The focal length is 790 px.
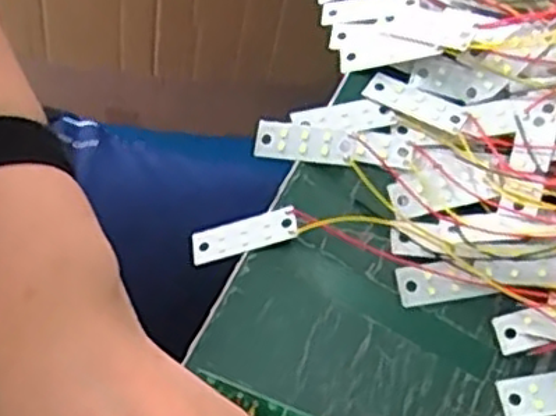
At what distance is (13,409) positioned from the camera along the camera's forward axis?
0.774ft

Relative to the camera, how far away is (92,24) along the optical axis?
0.85m

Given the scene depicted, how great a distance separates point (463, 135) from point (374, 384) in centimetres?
11.7

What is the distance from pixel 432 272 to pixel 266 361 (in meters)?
0.08

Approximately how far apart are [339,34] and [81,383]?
0.733ft

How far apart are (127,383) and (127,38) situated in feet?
2.27

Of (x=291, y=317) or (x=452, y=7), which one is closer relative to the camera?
(x=291, y=317)

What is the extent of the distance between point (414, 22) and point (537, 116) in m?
0.07

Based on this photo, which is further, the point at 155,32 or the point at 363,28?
the point at 155,32

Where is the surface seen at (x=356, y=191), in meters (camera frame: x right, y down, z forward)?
(0.033, -0.007, 0.347)

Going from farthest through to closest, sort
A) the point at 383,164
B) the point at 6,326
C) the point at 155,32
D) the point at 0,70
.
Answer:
1. the point at 155,32
2. the point at 383,164
3. the point at 0,70
4. the point at 6,326

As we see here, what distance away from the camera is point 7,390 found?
23.7cm

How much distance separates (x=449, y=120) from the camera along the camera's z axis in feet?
1.19

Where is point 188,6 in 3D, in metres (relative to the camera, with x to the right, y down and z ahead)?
(-0.097, -0.220, 0.858)

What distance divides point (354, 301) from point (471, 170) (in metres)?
0.08

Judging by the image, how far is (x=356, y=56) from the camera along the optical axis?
379mm

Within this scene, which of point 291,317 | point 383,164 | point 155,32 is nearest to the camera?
point 291,317

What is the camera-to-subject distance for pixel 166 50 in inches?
35.17

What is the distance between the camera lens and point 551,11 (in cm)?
34.7

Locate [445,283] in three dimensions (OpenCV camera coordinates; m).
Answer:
(0.068, 0.031, 0.334)

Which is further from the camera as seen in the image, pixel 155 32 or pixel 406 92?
pixel 155 32

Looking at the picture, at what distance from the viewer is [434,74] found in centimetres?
37.5

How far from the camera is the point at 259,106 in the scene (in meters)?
0.93
